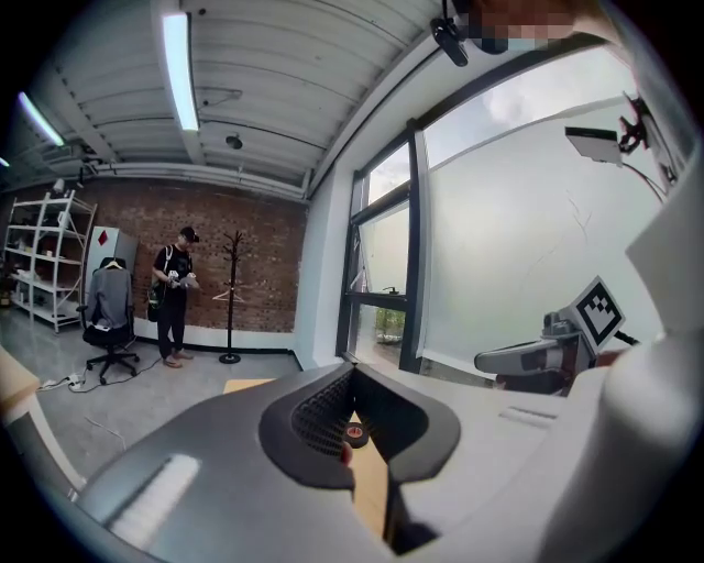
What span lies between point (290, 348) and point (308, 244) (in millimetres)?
1678

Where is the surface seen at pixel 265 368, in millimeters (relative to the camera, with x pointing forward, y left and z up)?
(1856, 1131, -1145)

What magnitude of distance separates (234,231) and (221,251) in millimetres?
352

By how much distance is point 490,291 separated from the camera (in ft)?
2.195

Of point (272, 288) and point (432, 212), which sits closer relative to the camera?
point (432, 212)

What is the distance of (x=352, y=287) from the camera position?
1766mm

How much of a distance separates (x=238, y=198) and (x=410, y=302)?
2.801 meters

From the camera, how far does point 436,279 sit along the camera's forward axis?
0.945 meters

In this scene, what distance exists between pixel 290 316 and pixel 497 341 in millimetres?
2585

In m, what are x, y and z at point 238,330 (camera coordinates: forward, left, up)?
(2.133, 1.713, -0.743)

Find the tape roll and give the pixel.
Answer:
(356,433)

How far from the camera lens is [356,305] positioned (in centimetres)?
179.3

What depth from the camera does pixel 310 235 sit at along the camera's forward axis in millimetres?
2279

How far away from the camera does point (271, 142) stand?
1641 mm

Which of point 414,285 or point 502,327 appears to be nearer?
point 502,327

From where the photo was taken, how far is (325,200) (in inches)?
74.57

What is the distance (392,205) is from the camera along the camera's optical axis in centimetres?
127.9

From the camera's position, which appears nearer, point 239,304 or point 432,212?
point 432,212
